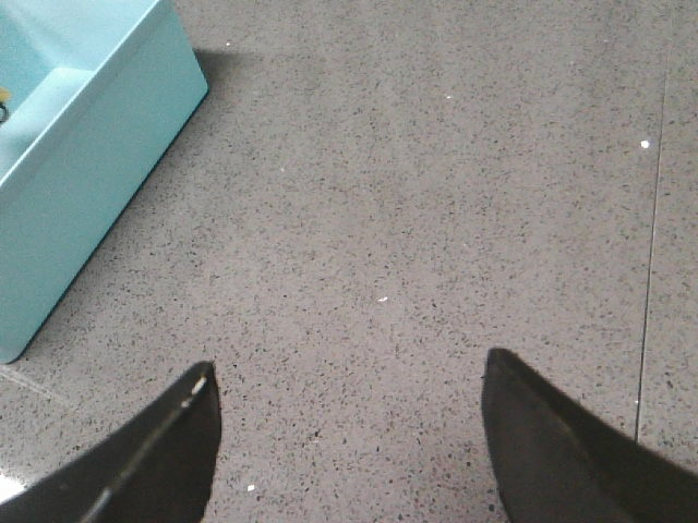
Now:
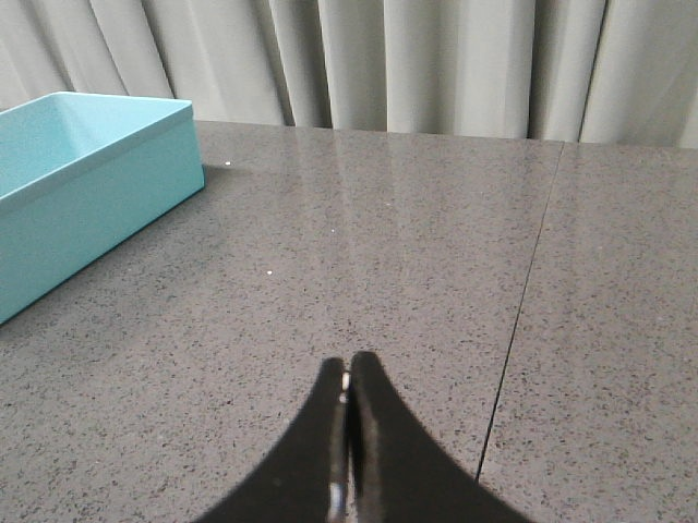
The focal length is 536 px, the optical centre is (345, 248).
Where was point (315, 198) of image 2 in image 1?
[352, 96]
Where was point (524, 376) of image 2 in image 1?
[668, 377]
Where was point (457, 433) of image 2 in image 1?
hidden
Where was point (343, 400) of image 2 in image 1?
on the gripper
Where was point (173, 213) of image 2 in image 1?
[182, 139]
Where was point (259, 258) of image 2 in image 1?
[302, 207]
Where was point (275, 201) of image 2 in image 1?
[302, 105]
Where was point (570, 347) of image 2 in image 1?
out of view
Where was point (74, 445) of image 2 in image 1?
hidden
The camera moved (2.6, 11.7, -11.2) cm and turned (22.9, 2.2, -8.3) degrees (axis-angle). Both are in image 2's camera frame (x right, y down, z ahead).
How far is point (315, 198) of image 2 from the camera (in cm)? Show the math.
Same point in image 1: (352, 96)
Lens distortion: small
Without the rotation = (352, 96) rotated by (-22.9, -2.2, 8.3) degrees = (337, 315)
Disparity in y = 315 - 198 = 117 px
Pixels from centre = 315 - 248 = 67 px
Depth = (focal length · move down - pixels from centre · move ahead) / disparity = (536 · 11.7 - 67 · (-11.2)) / 117 = (6271.2 - (-750.4)) / 117 = 7021.6 / 117 = 60.0 cm
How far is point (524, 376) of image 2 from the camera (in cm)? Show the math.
Same point in image 1: (668, 377)
Lens distortion: small
Without the rotation = (668, 377) rotated by (-22.9, -2.2, 8.3) degrees = (666, 695)
Disparity in y = 695 - 376 = 319 px
Pixels from centre = 695 - 248 = 447 px
Depth = (focal length · move down - pixels from centre · move ahead) / disparity = (536 · 11.7 - 447 · (-11.2)) / 319 = (6271.2 - (-5006.4)) / 319 = 11277.6 / 319 = 35.4 cm
